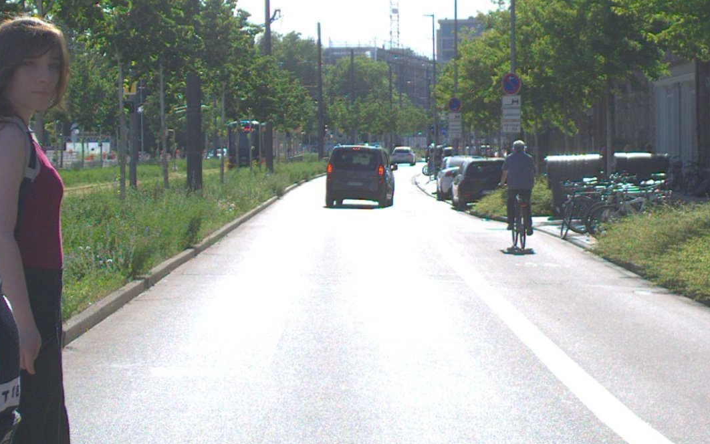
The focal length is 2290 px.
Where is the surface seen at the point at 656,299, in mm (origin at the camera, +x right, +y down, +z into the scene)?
(3420, 871, 26018)

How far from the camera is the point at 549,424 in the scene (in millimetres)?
13404

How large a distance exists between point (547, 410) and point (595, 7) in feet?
139

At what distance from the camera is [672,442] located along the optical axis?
12.6m

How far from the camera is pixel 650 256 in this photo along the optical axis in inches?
1278

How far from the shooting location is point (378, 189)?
220 feet

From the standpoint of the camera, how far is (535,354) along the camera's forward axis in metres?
18.3

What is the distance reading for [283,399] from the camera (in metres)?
14.6

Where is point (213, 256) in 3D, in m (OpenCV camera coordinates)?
(-2.01, 0.49, 32.66)

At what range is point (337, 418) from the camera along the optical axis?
13.5 metres

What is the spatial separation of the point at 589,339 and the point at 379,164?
47.3 meters

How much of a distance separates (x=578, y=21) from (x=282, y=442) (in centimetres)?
4527

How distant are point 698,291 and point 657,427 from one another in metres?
14.4

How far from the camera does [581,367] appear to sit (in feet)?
56.6

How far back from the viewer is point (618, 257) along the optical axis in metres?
35.3

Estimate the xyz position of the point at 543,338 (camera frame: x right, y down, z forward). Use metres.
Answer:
(1.64, 1.01, 19.90)

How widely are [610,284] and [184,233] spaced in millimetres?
6190
